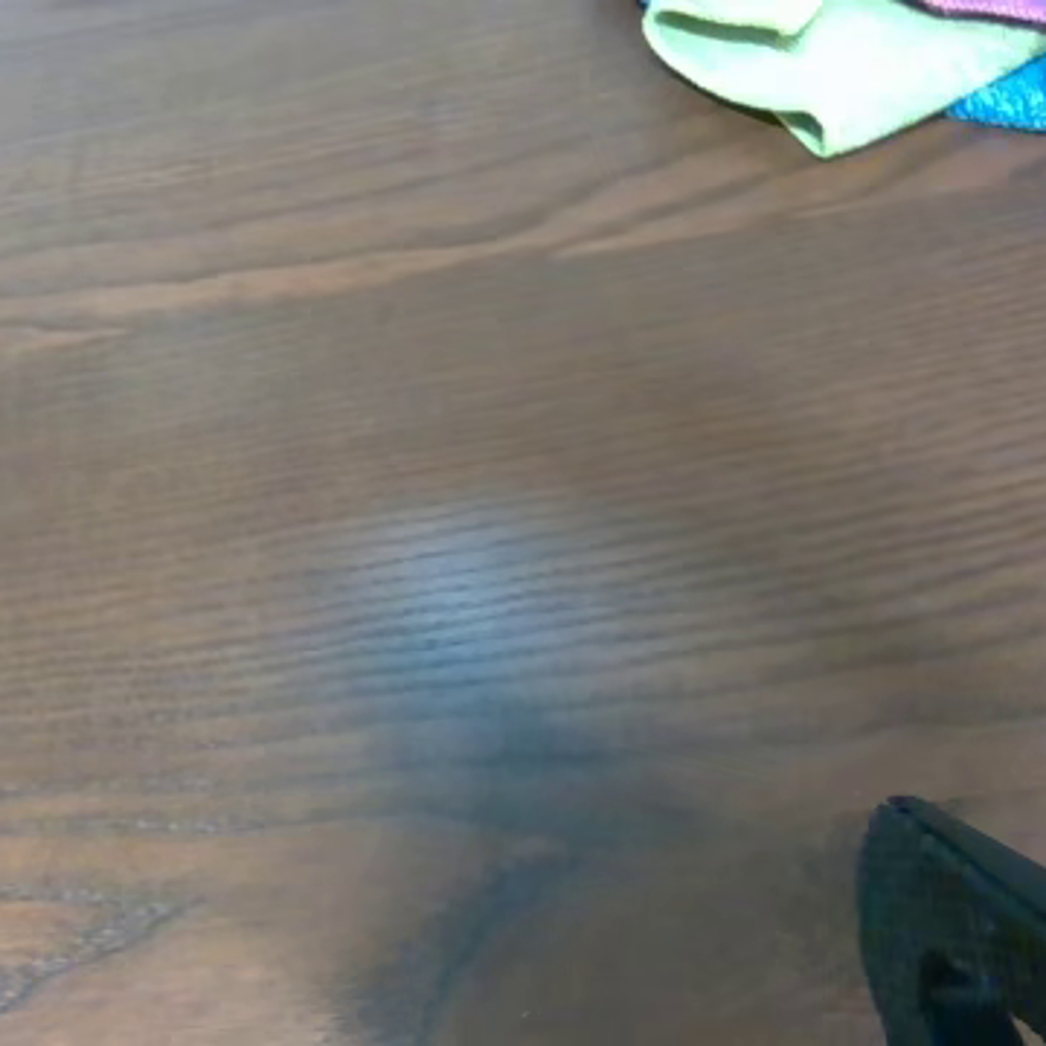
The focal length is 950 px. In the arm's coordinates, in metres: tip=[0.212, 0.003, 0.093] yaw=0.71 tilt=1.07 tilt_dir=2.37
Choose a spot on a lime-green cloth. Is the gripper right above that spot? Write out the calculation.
Lime-green cloth: at (858, 74)
Spot straight below the gripper: (489, 1023)
Gap right in the picture ~ 0.134 m
Gap up in the picture ~ 0.265 m
Picture right, in the arm's axes = (cos(yaw), sin(yaw)) = (cos(0.71), sin(0.71)) = (0.758, 0.652)
Picture up, in the arm's axes = (-sin(yaw), cos(yaw)) = (-0.652, 0.758)
Move = gap right * picture right + gap up * picture up = 0.134 * (0.758, 0.652) + 0.265 * (-0.652, 0.758) = (-0.071, 0.288) m
Goal = tip + move = (0.212, 0.003) + (-0.071, 0.288) = (0.141, 0.291) m
Length of the move = sqrt((-0.071)**2 + 0.288**2) = 0.297 m
Lined up (within 0.02 m)? 0.297 >= 0.02, so no
